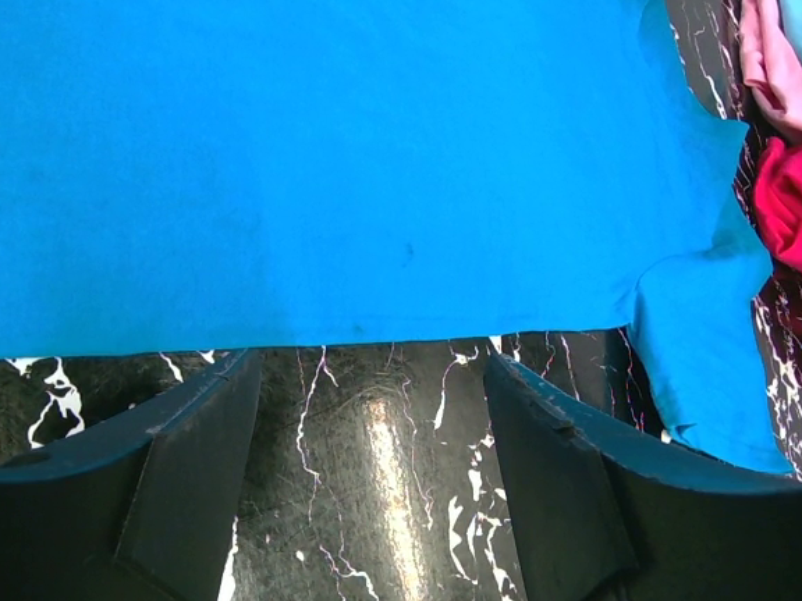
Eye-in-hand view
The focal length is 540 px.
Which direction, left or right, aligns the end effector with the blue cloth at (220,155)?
Left
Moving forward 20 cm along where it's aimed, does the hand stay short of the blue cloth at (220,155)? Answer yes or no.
No
